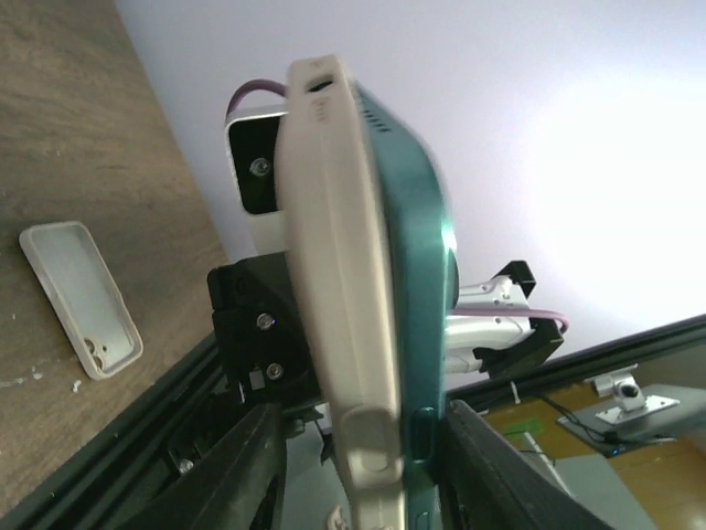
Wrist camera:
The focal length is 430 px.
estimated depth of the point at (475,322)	39.3 centimeters
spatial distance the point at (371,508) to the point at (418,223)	5.6 centimeters
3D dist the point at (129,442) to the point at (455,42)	72.8 centimeters
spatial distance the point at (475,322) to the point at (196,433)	33.5 centimeters
